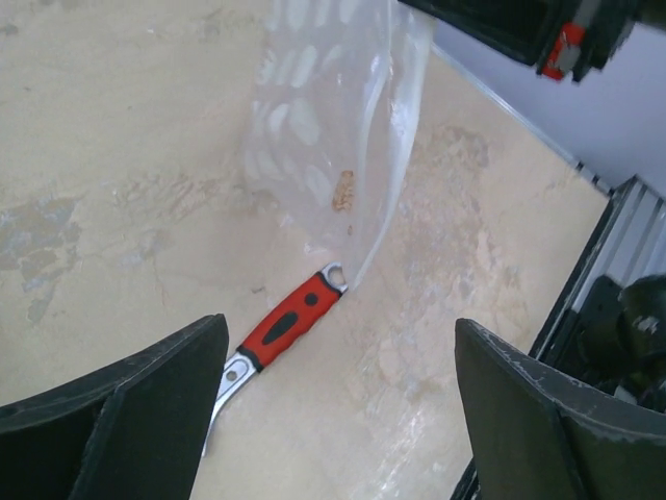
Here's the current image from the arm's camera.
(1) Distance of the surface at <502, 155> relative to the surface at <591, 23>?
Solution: Approximately 45.9cm
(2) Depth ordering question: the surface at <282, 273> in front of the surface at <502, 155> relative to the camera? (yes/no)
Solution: Yes
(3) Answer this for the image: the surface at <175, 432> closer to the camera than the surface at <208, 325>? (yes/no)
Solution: Yes
